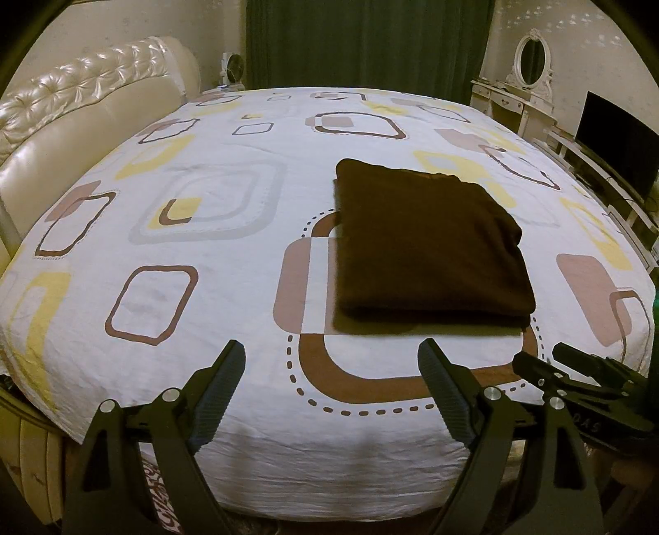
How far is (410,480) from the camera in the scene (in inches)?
4.90

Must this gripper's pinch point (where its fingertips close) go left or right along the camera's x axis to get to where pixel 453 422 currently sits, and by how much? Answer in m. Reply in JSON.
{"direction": "right", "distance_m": 0.046}

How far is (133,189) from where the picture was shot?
38.5 centimetres

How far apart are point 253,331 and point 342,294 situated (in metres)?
0.080

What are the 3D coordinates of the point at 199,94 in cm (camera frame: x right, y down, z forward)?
(-84.2, -116.4, 114.8)

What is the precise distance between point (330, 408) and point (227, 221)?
0.251 meters

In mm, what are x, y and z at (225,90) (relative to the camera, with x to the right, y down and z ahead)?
(-729, -1280, 1285)

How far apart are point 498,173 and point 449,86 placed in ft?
8.624

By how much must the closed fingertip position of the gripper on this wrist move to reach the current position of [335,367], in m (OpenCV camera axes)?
(0.004, 0.034, 0.052)

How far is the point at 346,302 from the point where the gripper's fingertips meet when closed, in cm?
7.4

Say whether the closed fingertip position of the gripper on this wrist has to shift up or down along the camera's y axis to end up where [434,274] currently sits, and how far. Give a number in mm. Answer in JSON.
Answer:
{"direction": "up", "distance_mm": 36}

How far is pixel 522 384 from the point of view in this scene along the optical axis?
0.544 ft

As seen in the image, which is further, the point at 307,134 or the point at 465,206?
the point at 307,134

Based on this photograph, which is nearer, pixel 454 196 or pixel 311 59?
pixel 454 196

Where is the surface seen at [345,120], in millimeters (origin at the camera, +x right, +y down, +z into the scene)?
(43, -442, 620)

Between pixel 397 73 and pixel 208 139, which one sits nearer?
pixel 208 139

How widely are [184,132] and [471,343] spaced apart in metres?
0.910

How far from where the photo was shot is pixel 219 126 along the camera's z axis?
62.3 centimetres

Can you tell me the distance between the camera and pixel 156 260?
0.835 ft

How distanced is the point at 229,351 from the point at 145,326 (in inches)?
6.59

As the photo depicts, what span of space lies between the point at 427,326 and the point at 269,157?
40.8 cm

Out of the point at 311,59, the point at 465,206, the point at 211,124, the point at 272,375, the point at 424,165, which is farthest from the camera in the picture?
the point at 311,59

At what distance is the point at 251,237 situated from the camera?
27.6 centimetres

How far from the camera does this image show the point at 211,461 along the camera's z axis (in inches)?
5.01

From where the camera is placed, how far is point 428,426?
15.1cm

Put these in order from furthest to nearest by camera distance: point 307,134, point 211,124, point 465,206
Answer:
point 211,124, point 307,134, point 465,206

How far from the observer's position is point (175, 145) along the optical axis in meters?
0.537
